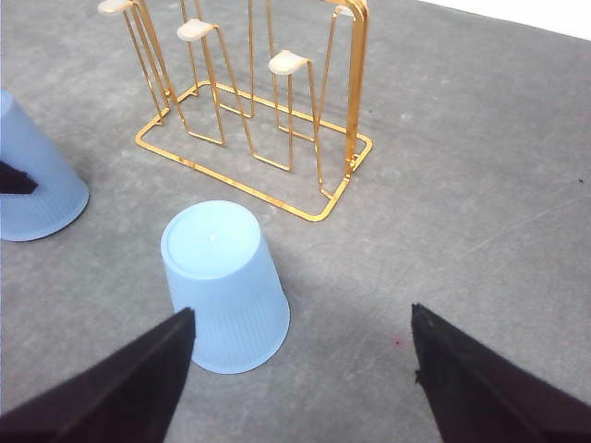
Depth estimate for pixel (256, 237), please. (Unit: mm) 241 mm
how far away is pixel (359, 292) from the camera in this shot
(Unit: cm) 33.6 cm
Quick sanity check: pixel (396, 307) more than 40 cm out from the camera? nope
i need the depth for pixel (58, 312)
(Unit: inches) 12.9 in
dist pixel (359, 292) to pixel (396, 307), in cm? 3.1 cm
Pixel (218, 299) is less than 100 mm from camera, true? nope
